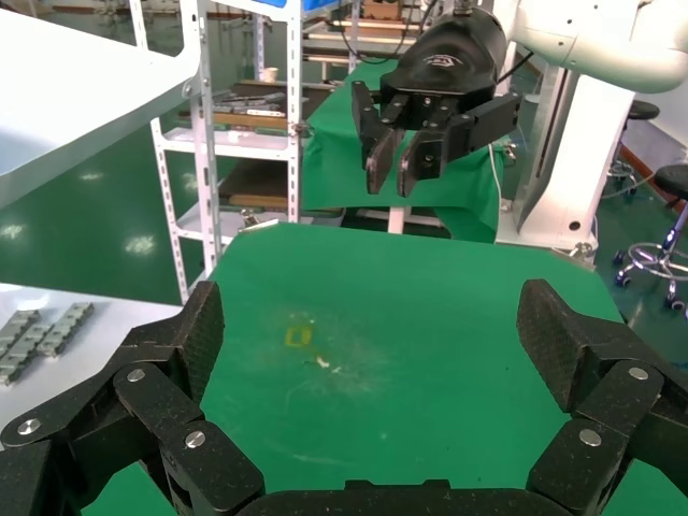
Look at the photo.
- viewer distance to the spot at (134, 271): 219.5 centimeters
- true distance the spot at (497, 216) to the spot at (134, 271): 165.4 centimeters
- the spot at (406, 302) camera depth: 67.8 centimeters
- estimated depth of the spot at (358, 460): 46.4 centimeters
